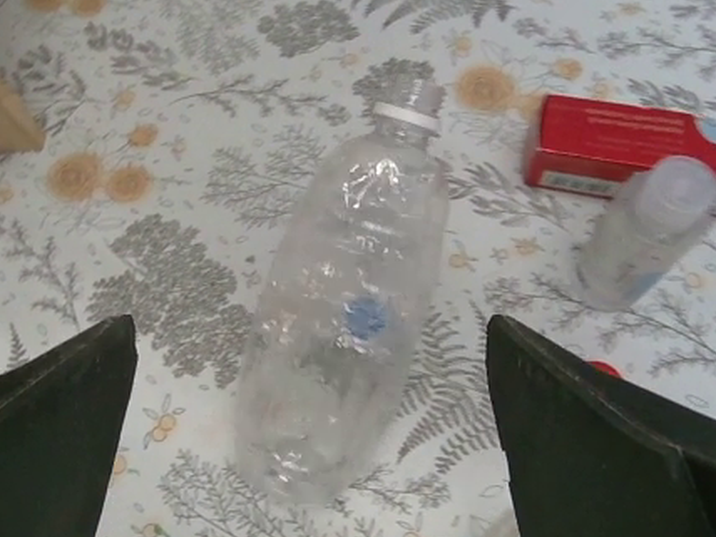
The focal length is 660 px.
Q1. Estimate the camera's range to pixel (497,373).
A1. 0.142 m.

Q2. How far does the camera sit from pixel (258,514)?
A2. 0.354 m.

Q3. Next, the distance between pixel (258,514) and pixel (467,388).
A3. 0.133 m.

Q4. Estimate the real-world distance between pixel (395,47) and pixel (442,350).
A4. 0.222 m.

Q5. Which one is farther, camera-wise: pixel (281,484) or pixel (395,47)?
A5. Pixel (395,47).

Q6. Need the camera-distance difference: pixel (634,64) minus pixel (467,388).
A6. 0.075 m.

